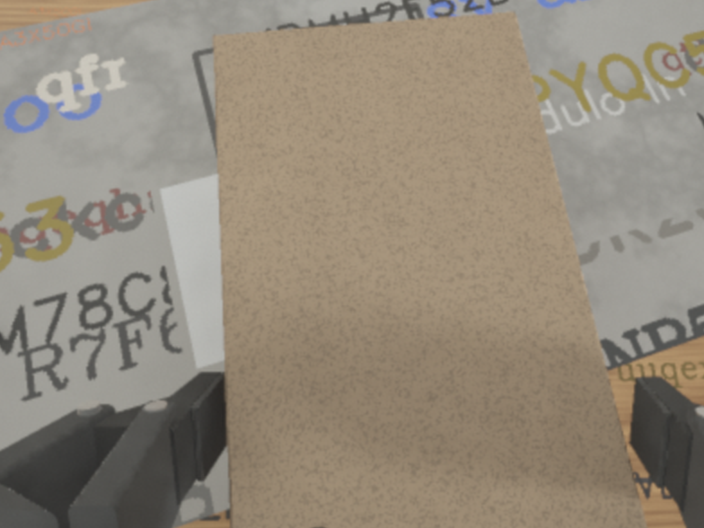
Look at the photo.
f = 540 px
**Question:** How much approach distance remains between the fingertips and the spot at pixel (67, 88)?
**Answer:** 8.7 centimeters

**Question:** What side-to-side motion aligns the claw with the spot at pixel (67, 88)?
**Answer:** left 14.4 centimeters

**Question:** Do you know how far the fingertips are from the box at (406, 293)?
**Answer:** 3.2 centimeters

